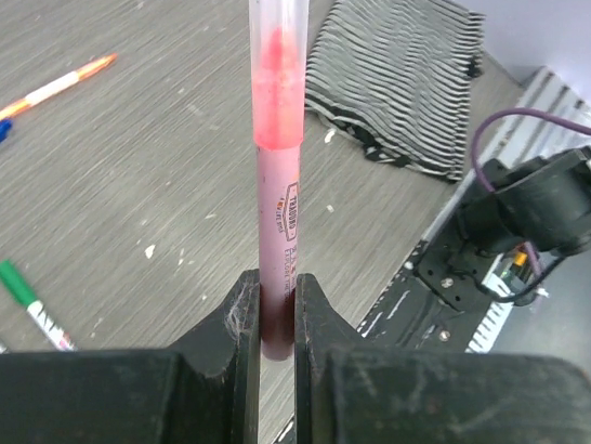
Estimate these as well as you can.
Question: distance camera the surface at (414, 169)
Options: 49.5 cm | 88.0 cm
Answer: 49.5 cm

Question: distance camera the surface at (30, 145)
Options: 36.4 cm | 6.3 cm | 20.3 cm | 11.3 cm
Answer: 36.4 cm

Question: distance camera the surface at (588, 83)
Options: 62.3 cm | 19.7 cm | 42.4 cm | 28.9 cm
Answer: 62.3 cm

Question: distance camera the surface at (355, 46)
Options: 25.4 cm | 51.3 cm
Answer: 51.3 cm

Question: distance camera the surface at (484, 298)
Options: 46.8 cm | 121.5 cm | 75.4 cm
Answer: 46.8 cm

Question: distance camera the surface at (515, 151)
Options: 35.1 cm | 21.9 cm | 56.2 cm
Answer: 56.2 cm

